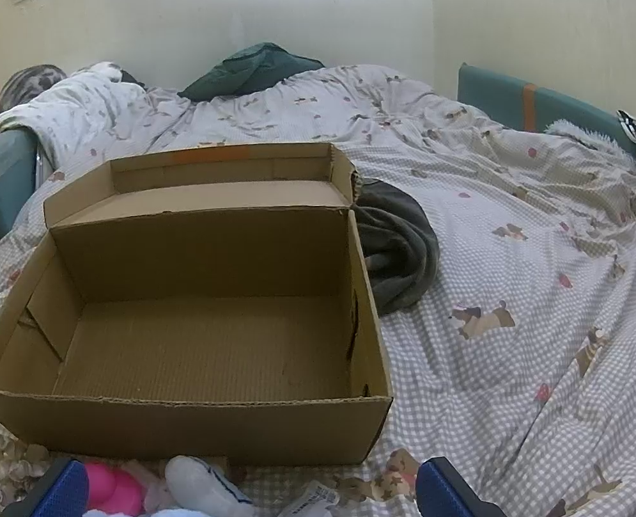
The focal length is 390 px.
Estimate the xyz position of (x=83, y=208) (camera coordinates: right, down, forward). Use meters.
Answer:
(-0.260, -0.070, 0.390)

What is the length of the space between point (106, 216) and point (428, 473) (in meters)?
0.342

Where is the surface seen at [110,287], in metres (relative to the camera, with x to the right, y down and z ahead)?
(-0.212, 0.023, 0.366)

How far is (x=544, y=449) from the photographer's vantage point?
23.2 centimetres

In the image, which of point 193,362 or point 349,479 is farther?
point 193,362

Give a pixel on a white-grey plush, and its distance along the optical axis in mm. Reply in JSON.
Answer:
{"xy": [204, 488], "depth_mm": 178}

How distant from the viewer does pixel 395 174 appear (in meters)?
0.746

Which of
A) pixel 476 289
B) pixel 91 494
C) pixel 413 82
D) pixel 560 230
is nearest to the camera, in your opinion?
pixel 91 494

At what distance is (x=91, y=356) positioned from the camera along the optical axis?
0.323 meters

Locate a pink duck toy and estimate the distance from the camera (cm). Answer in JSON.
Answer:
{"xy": [115, 491], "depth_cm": 19.7}

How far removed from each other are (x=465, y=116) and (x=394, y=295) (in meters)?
0.904

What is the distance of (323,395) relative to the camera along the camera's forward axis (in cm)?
30.4

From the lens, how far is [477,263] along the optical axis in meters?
0.455

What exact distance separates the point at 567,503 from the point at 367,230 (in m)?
0.317

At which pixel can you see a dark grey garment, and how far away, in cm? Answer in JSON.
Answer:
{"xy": [399, 251], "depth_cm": 40.8}

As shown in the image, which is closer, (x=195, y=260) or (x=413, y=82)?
(x=195, y=260)

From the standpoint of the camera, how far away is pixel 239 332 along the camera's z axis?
355 mm

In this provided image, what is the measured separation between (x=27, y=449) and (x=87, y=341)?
0.134 meters

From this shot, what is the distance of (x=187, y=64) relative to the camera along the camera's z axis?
1505mm

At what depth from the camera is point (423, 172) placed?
766mm
